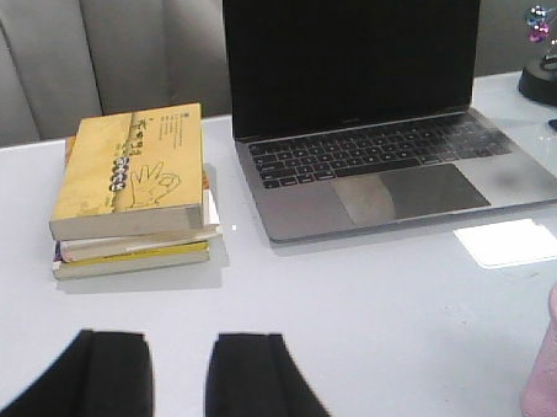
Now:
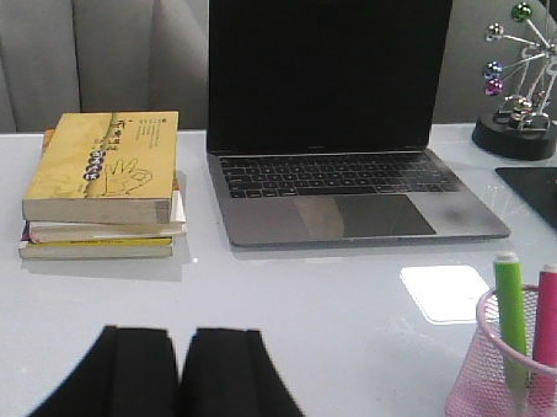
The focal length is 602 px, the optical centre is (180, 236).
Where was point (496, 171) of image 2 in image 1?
[549, 124]
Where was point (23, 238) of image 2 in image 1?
[56, 258]
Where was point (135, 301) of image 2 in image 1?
[177, 315]
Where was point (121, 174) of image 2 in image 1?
[147, 181]
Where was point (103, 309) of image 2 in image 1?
[144, 323]
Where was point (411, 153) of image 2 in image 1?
[453, 115]
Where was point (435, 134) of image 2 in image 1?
[478, 91]
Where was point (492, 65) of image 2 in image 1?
[535, 10]
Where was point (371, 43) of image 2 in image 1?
[400, 3]
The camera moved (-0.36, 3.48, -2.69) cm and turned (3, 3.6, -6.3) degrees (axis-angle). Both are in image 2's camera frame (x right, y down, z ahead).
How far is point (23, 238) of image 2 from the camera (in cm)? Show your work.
In image 1: (56, 258)
Lens distortion: small
Without the rotation = (56, 258) rotated by (-3, -3.6, 6.3) degrees = (12, 274)
Parallax in y = 274 - 238 = 36 px
Pixels from centre = 274 - 236 = 38 px
Depth = (focal length * move down - pixels from centre * move ahead) / parallax = (602 * 3.48 - 38 * (-2.69)) / 36 = (2094.96 - (-102.22)) / 36 = 2197.18 / 36 = 61.0 cm
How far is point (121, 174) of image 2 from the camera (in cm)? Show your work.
In image 1: (147, 181)
Lens distortion: small
Without the rotation = (147, 181) rotated by (-3, -3.6, 6.3) degrees = (114, 207)
Parallax in y = 207 - 174 = 33 px
Pixels from centre = 207 - 236 = -29 px
Depth = (focal length * move down - pixels from centre * move ahead) / parallax = (602 * 3.48 - (-29) * (-2.69)) / 33 = (2094.96 - 78.01) / 33 = 2016.95 / 33 = 61.1 cm
